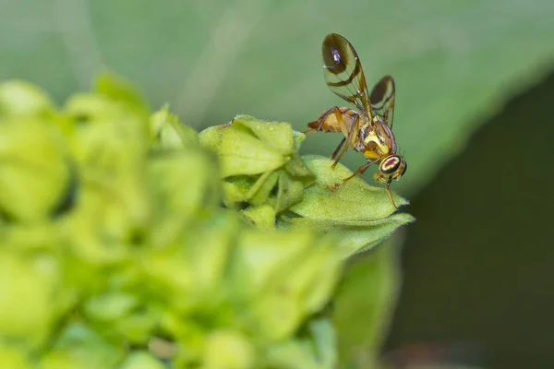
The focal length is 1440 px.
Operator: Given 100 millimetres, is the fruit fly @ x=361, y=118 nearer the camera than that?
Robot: yes
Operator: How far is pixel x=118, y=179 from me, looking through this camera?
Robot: Estimated at 2 inches.
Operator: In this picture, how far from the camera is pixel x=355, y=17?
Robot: I'd estimate 4 inches.
